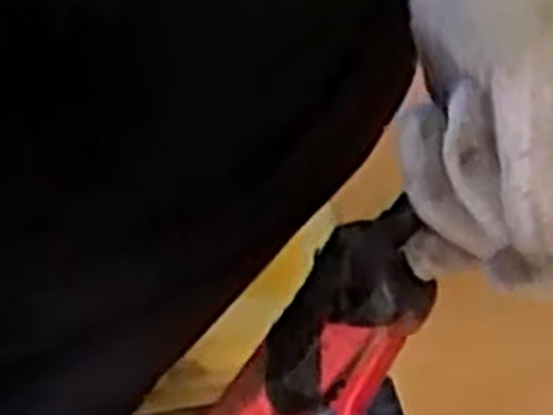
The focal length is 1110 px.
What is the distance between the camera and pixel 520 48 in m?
0.367

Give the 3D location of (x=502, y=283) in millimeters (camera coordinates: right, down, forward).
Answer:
(75, 26, 377)

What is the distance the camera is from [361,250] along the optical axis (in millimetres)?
434

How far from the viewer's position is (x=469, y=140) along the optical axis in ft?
1.287

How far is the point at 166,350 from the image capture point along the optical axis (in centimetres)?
58.9

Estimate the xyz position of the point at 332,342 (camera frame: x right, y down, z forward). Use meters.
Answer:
(0.022, 0.053, 0.441)

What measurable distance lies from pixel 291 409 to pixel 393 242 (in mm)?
86

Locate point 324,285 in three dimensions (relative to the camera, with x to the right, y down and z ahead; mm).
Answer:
(19, 31, 445)

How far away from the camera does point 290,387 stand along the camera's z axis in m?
0.452

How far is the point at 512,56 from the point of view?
368 millimetres

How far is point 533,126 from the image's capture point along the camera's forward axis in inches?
14.21

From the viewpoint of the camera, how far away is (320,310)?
44.5 centimetres

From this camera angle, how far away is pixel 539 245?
35.2 cm
